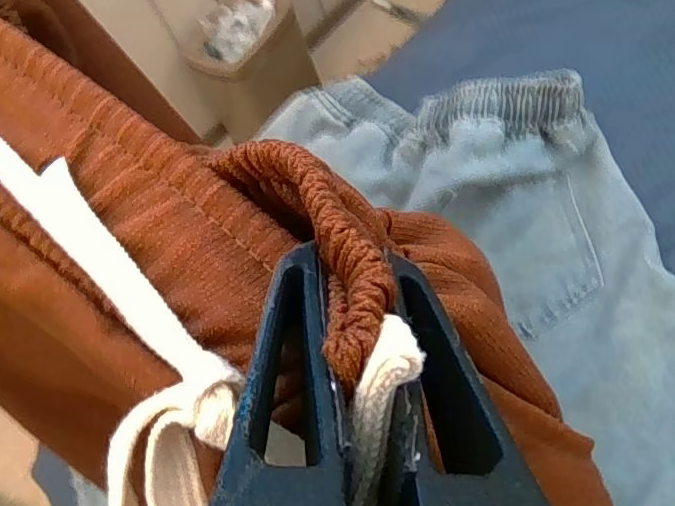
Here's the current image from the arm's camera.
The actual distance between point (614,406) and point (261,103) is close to 93.9 centimeters.
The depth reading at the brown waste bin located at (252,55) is 115.3 centimeters.
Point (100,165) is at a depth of 15.0 centimeters.
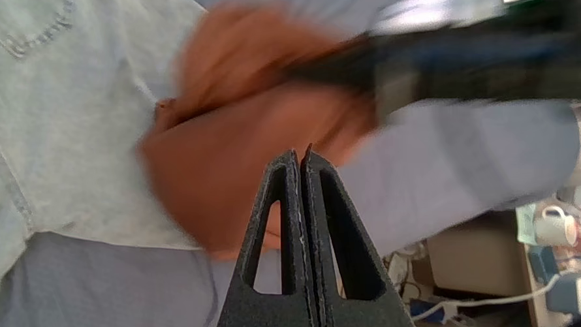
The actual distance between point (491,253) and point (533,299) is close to 17.3 centimeters.
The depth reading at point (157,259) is 48.2 centimeters.
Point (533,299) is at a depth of 128.1 centimeters.
